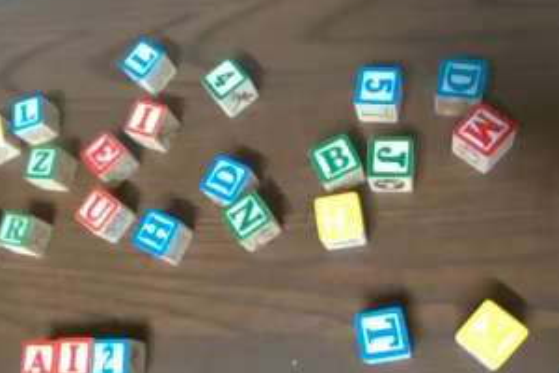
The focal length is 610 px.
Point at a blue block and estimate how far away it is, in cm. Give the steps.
Position in the image: (384, 344)
Endpoints: (378, 309), (387, 361)
Size in pixels = sqrt((387 - 378)^2 + (361 - 309)^2) = 53 px
True size ≈ 3.2 cm
Distance = focal length * true size / size in pixels = 610 * 3.2 / 53 = 36.8 cm
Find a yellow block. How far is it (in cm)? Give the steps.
Position in the image: (338, 207)
Endpoints: (318, 221), (362, 214)
Size in pixels = sqrt((362 - 318)^2 + (221 - 214)^2) = 45 px
True size ≈ 3.0 cm
Distance = focal length * true size / size in pixels = 610 * 3.0 / 45 = 40.7 cm
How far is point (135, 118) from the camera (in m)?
0.49
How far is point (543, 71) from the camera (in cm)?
43.3
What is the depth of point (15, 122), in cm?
53.0
